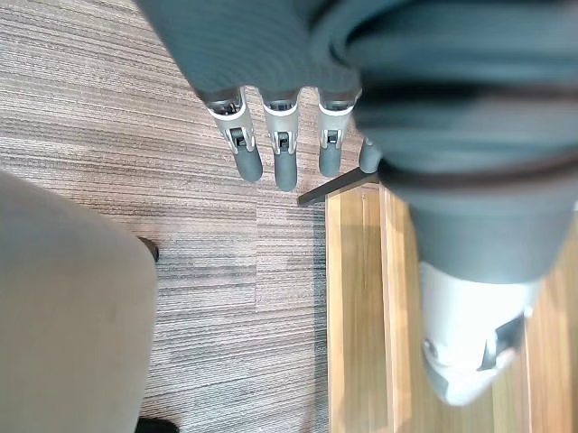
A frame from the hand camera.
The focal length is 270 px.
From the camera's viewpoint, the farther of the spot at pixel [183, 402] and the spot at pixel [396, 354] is the spot at pixel [183, 402].
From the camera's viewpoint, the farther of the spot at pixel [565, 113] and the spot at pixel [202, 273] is the spot at pixel [202, 273].
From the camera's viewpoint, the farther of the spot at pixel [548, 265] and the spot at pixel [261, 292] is the spot at pixel [261, 292].
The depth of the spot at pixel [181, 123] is 538 millimeters.
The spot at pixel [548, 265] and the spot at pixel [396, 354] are 367 millimeters apart.
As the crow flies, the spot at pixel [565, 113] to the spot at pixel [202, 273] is 550 millimeters.
